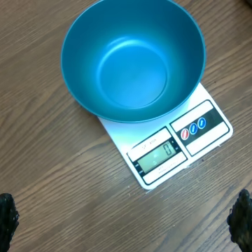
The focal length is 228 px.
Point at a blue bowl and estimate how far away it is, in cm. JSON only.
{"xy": [133, 59], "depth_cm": 33.2}
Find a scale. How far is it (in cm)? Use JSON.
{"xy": [183, 140], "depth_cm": 31.8}
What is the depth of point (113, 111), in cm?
30.6
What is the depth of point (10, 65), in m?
0.39
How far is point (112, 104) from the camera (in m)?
0.32
